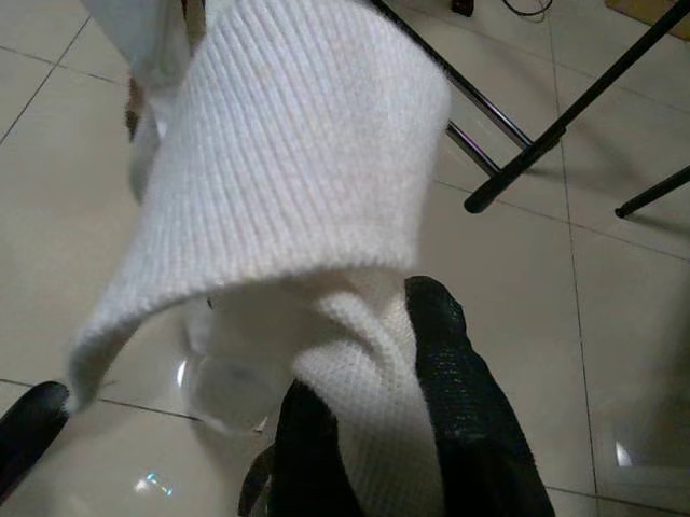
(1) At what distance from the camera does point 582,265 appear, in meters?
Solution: 0.999 meters or so.
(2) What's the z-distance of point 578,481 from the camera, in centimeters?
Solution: Its depth is about 80.9 centimeters.
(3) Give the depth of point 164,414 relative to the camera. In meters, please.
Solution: 0.672 meters or so.
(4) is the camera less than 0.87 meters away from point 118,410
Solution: yes
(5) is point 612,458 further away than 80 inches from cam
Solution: no
